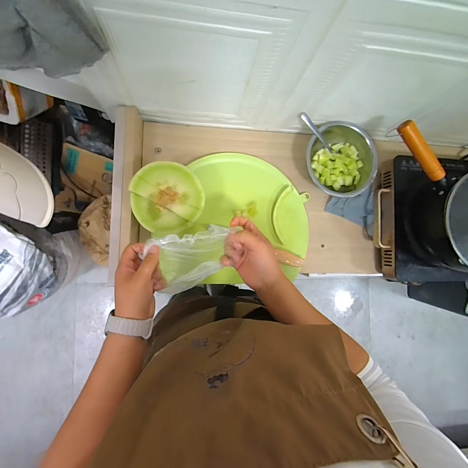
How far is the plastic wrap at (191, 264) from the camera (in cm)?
41.2
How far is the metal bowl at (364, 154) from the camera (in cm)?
54.6
